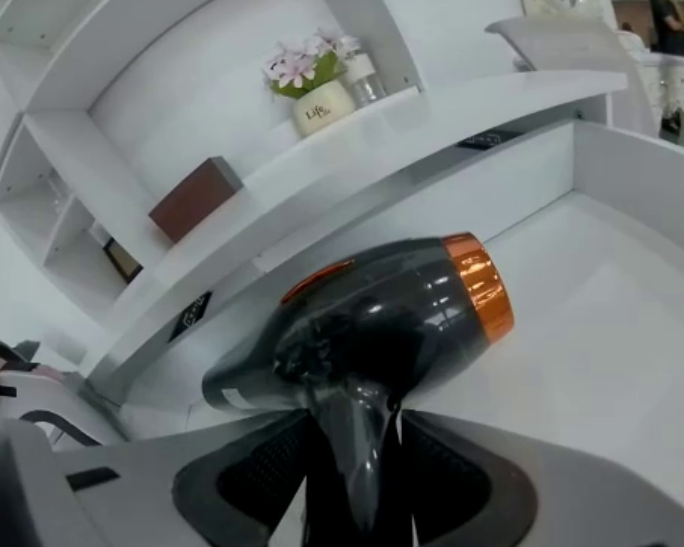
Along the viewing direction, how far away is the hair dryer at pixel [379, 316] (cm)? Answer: Approximately 8.8 centimeters.
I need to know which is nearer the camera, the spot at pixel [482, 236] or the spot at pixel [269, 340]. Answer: Going with the spot at pixel [269, 340].
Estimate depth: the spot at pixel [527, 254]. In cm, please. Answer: 16.5 centimeters, roughly.
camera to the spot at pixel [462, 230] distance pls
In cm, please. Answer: I'd estimate 18.4 centimeters.
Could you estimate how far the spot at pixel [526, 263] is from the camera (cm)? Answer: Estimated at 16.0 centimeters.
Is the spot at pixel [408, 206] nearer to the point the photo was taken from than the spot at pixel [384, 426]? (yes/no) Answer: No.
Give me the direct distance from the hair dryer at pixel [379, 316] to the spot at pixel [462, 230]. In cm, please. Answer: Somewhere around 14.2 centimeters.
